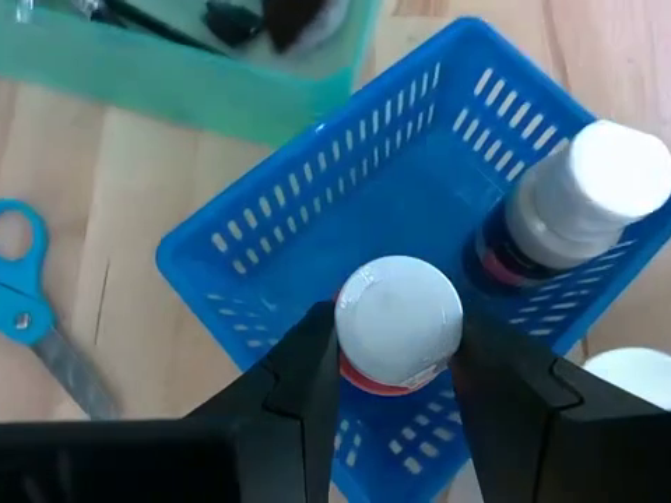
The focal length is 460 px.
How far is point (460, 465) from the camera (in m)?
0.13
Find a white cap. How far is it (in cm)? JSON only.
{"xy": [396, 310], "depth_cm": 9.5}
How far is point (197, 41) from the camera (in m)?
0.23
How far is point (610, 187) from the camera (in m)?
0.11
